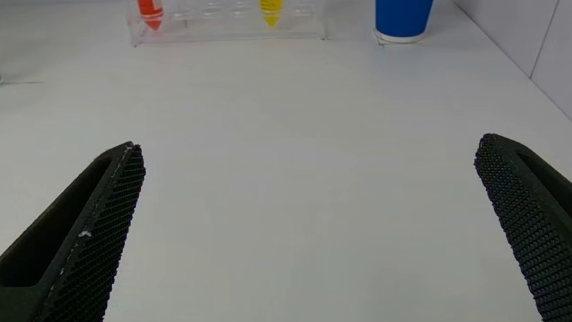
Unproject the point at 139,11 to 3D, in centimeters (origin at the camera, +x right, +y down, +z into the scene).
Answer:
(-17.6, -17.8, 52.5)

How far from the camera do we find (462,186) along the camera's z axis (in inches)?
12.49

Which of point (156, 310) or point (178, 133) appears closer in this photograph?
point (156, 310)

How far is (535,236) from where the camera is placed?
0.305ft

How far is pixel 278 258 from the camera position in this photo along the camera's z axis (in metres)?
0.265

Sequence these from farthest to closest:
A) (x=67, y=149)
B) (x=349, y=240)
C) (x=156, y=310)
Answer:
(x=67, y=149), (x=349, y=240), (x=156, y=310)

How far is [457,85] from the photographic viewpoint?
0.438 meters

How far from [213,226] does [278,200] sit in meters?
0.049

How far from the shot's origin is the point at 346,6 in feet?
2.056

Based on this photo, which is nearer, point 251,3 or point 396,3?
point 396,3

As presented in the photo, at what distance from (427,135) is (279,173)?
132 mm

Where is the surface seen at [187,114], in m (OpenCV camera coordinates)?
(-0.090, -0.042, 0.401)

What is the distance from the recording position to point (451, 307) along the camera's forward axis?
236mm

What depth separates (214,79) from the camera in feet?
1.491

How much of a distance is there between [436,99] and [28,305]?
0.399 m

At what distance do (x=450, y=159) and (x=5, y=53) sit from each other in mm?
513

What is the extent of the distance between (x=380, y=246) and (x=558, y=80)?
260 millimetres

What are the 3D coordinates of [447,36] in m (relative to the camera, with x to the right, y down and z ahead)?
(0.193, -0.148, 0.534)

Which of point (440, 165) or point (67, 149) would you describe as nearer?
point (440, 165)

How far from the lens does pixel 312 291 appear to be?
24.6cm

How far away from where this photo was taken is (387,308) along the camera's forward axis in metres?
0.236

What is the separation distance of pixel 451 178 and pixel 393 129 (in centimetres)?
7.2

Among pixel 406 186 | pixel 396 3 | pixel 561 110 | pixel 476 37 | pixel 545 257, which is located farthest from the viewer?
pixel 476 37
